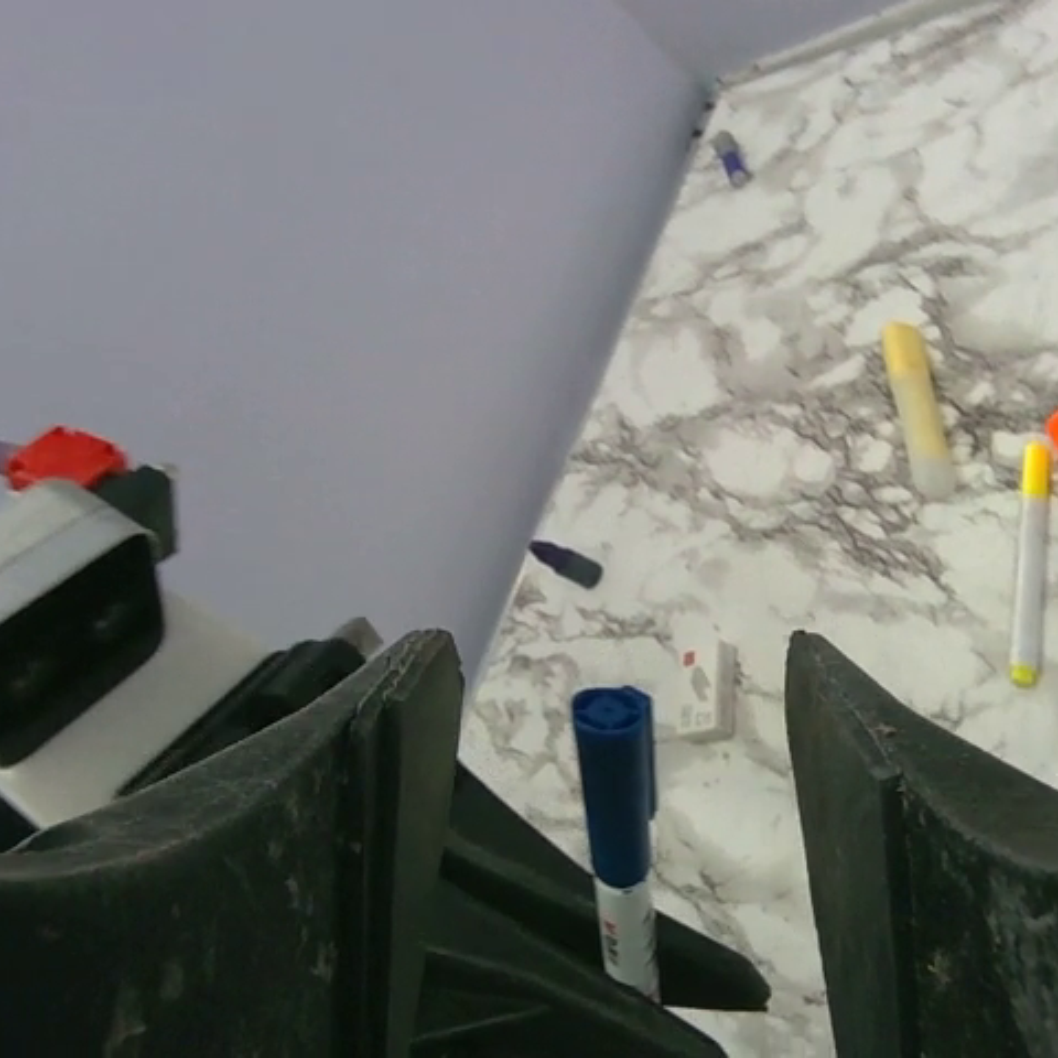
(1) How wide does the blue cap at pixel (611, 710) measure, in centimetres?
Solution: I'd put it at 1.1 centimetres.
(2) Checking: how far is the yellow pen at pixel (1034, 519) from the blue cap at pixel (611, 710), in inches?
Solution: roughly 14.6 inches
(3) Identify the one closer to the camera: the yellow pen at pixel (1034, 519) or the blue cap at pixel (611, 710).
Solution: The blue cap is closer.
